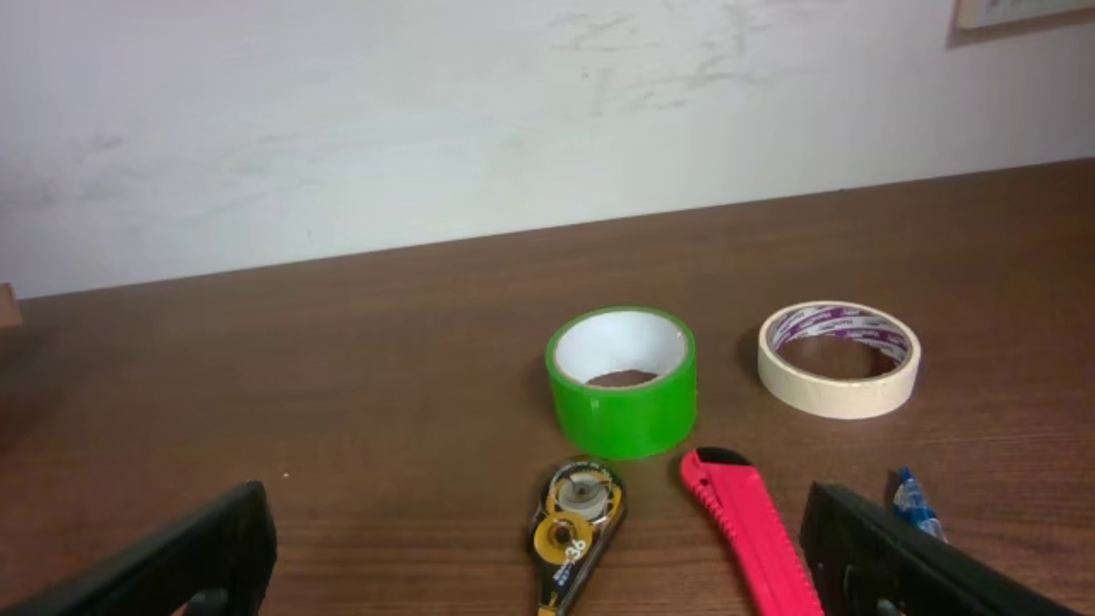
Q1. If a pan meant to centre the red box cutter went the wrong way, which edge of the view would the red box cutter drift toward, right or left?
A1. right

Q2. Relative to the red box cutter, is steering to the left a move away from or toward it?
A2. away from

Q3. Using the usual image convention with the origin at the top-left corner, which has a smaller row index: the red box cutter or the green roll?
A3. the green roll

